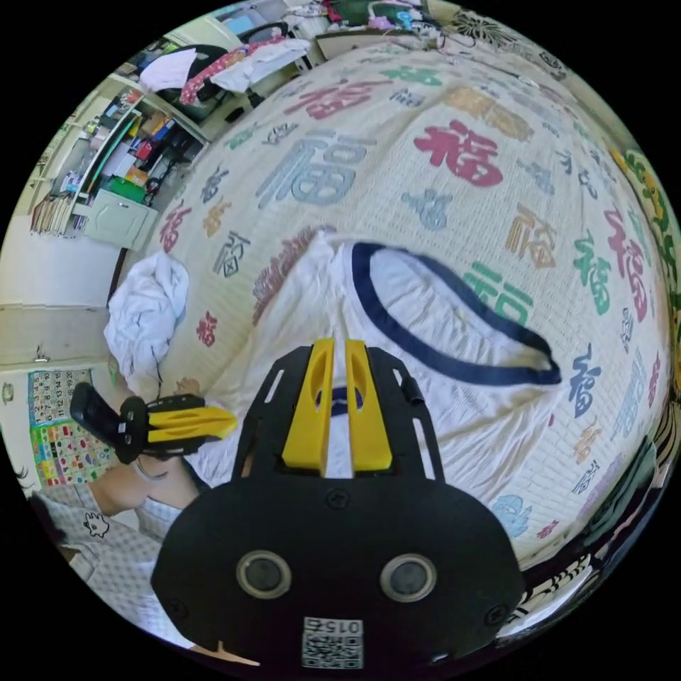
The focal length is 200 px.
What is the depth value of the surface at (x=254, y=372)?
9.7 in
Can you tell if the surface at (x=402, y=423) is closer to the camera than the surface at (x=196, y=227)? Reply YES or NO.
YES
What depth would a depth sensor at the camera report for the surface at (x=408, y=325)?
7.7 in
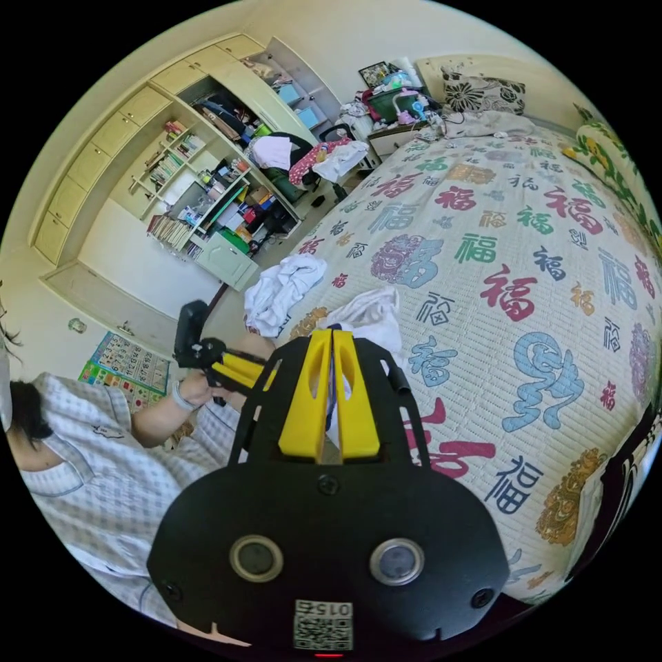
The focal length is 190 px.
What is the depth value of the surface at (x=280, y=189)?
75.5 in
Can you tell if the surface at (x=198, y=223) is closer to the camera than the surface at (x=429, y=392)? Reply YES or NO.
NO
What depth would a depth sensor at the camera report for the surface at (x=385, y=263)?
19.0 in
